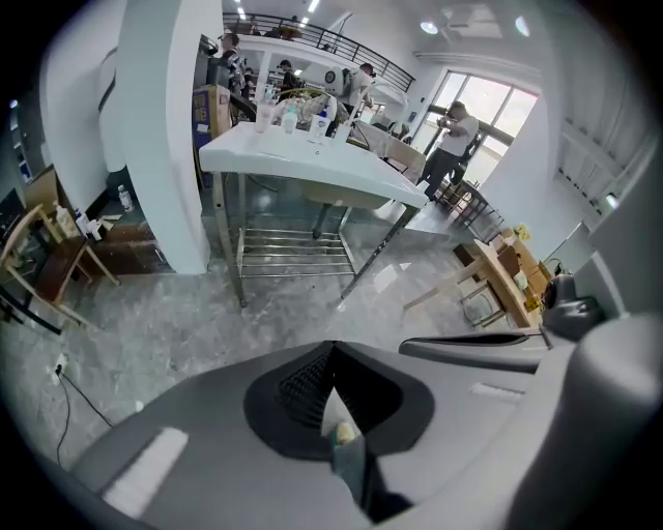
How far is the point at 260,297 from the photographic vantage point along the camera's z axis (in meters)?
0.946

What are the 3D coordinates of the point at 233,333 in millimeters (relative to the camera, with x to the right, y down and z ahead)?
(-550, 385, 758)

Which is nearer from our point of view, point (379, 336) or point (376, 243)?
point (379, 336)

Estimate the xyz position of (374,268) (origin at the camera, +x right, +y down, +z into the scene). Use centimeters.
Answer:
(39.3, 2.9, 140.5)

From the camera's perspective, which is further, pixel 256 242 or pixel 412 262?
pixel 412 262

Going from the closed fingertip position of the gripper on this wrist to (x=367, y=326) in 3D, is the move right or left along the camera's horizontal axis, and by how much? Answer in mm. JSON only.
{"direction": "right", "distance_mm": 236}

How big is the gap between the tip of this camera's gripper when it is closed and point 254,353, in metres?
0.859

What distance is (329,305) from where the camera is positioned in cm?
104.7

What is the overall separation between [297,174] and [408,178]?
1815mm

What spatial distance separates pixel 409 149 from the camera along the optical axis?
4.251 feet

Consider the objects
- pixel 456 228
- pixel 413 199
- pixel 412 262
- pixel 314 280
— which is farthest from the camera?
pixel 456 228

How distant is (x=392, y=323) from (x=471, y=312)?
4.079 feet

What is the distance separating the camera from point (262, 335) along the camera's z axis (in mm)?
804

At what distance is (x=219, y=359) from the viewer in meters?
0.646

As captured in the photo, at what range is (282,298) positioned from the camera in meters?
0.986

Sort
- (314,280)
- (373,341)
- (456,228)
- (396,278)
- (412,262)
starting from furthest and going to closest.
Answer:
(456,228)
(412,262)
(396,278)
(314,280)
(373,341)

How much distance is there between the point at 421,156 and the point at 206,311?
7.733 ft

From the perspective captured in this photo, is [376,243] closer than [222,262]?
No

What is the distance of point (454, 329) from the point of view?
3.923 ft

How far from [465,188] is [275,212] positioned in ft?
13.457

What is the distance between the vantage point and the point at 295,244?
1.071 m

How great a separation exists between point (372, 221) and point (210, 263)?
4.374 ft

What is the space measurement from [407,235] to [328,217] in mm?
915

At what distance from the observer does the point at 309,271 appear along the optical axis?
3.860 feet

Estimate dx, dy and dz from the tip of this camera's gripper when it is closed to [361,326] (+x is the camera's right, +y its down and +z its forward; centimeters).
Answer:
(19.0, 35.8, 89.4)

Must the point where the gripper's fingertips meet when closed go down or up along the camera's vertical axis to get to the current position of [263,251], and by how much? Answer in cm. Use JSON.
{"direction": "up", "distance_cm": 15.4}

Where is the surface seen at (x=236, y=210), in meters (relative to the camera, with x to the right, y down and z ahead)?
(-0.658, -0.383, 0.962)
